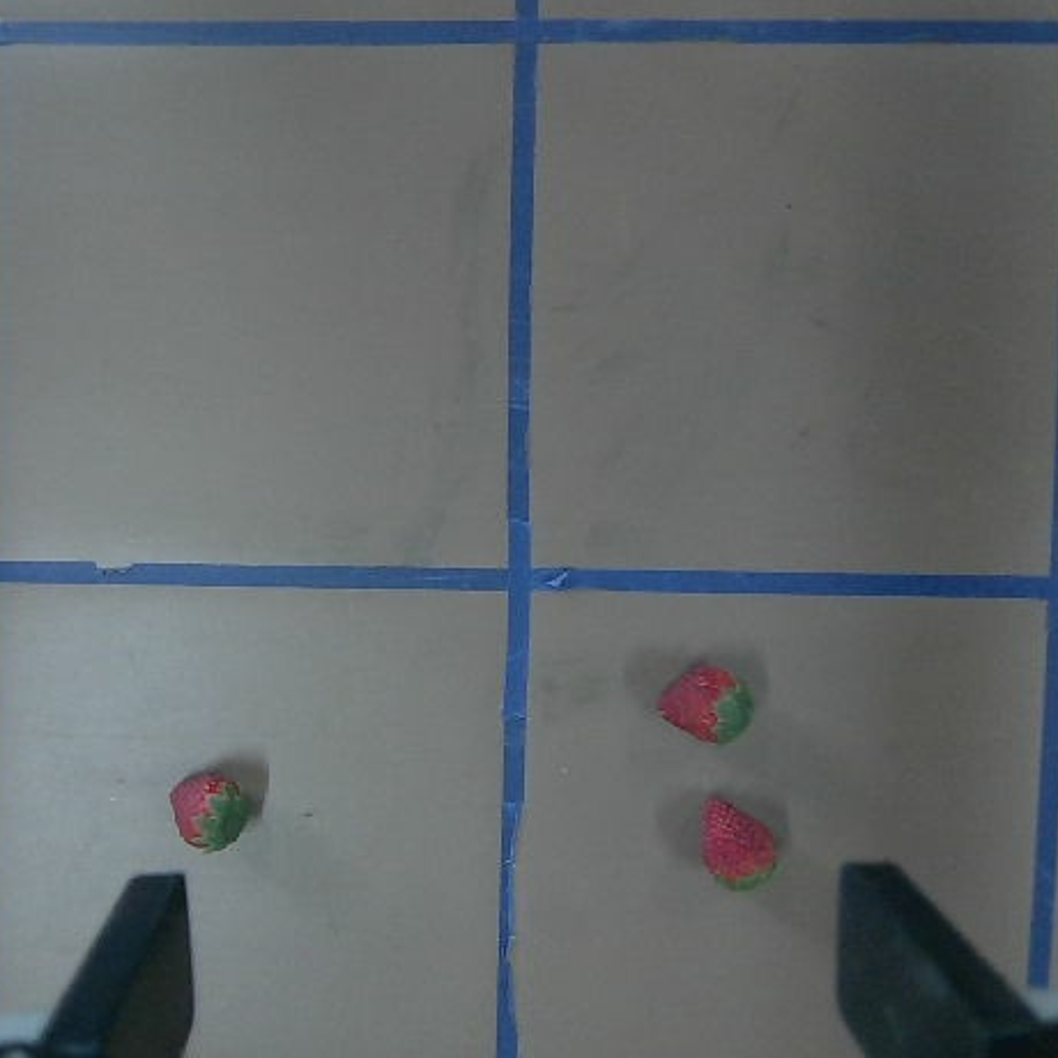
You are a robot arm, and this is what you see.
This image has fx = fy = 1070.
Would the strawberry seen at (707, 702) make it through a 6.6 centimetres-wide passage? yes
